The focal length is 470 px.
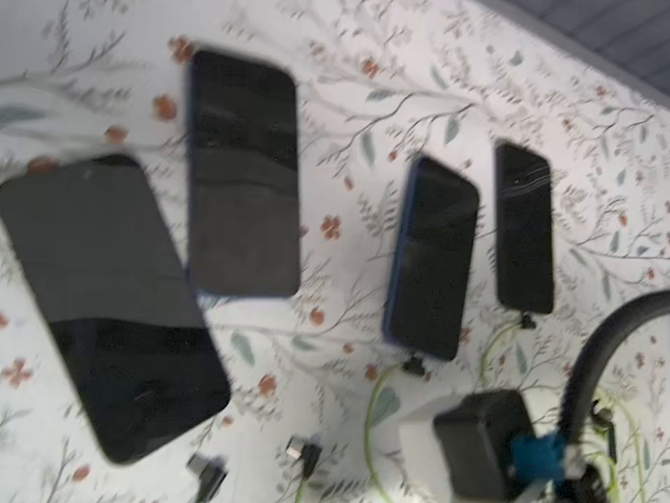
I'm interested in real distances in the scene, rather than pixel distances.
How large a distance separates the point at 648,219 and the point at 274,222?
49.9 centimetres

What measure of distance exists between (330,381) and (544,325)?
0.233 metres

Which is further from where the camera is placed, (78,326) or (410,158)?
(410,158)

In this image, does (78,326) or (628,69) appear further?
(628,69)

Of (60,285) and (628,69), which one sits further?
(628,69)

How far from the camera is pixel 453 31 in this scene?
43.8 centimetres

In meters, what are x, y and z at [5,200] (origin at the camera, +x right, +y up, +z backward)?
(-0.159, 0.023, -0.238)

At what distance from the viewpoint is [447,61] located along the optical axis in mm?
427

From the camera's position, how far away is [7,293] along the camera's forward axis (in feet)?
0.782

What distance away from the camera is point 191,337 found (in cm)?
27.0

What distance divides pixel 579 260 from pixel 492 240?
0.129 m

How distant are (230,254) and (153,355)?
6.9 cm

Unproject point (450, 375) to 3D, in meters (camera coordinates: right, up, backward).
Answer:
(0.093, -0.092, -0.368)

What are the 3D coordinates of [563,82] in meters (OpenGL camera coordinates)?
(0.257, 0.176, -0.518)

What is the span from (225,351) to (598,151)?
0.472m

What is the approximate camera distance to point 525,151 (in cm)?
44.7

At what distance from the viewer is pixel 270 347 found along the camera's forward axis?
0.298 meters

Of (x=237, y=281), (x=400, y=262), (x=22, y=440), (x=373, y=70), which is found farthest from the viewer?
(x=373, y=70)

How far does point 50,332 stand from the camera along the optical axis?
0.239 m

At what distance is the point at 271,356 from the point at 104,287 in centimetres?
10.3

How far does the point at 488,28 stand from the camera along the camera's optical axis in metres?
0.466

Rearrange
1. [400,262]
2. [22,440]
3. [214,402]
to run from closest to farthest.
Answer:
[22,440], [214,402], [400,262]

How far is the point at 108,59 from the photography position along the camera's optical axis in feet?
0.927
